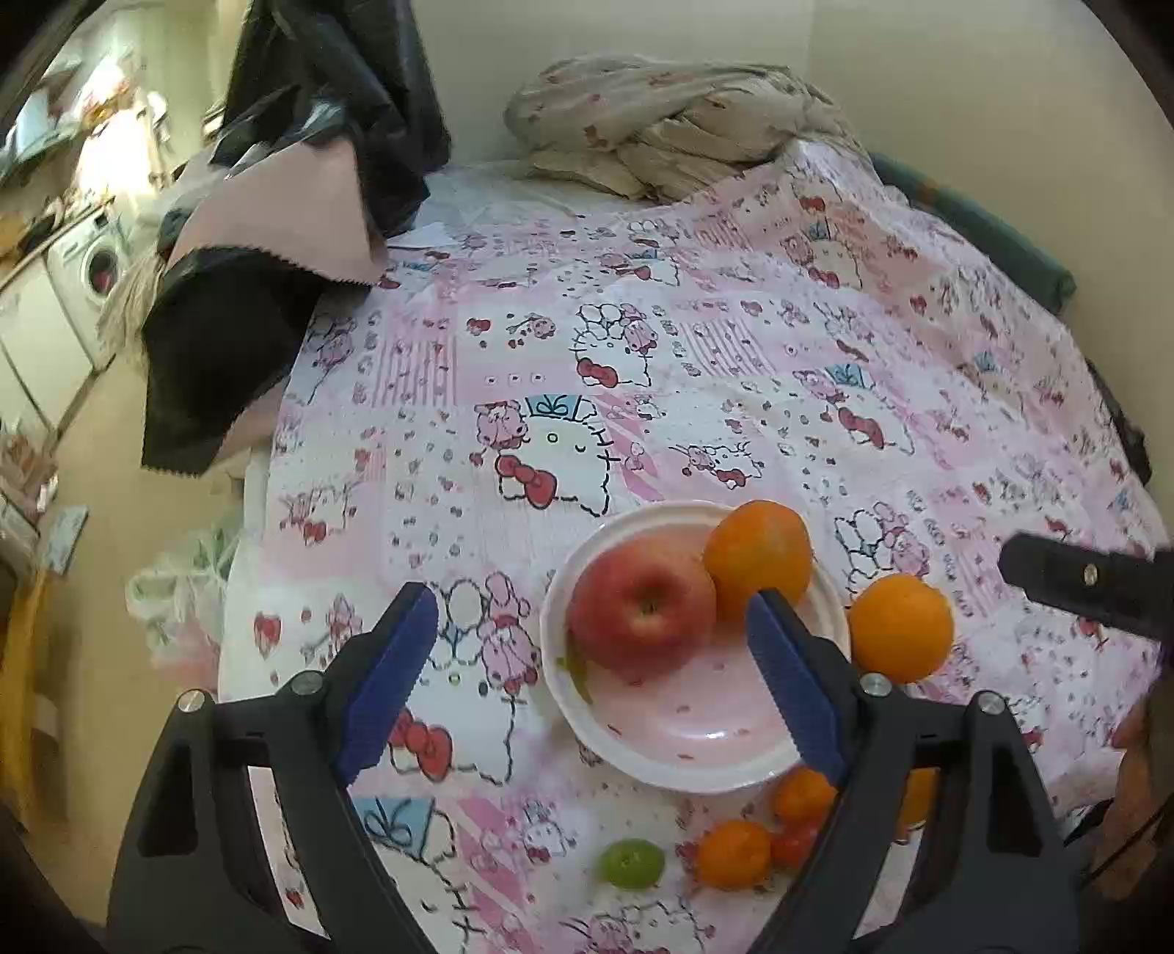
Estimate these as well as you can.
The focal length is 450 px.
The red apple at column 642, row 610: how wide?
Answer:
Something like 8.2 cm.
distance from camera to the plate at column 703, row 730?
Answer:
The depth is 23.6 cm.
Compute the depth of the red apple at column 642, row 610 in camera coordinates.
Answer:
The red apple at column 642, row 610 sits about 22.2 cm away.
